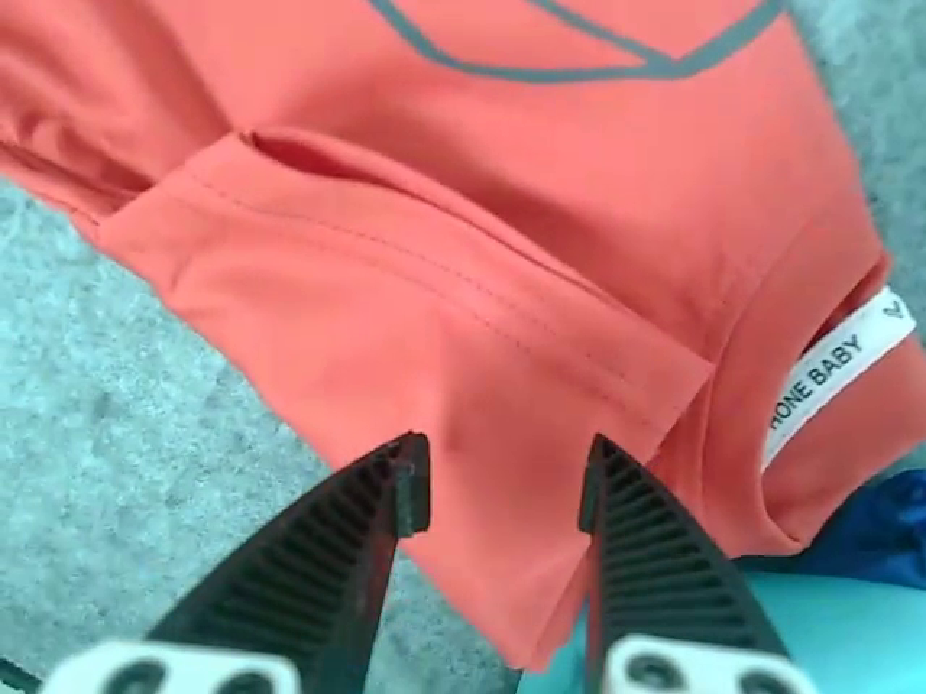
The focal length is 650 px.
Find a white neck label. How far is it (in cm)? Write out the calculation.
Location: (838, 379)
Edge pixels: (803, 356), (838, 392)
Size in the image = sqrt((838 - 803)^2 + (392 - 356)^2) = 50 px
True size: about 1.2 cm
Distance from the camera = focal length * true size / size in the image = 650 * 1.2 / 50 = 15.6 cm
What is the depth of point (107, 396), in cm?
16.2
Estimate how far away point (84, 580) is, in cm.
18.4
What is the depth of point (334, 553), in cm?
9.6
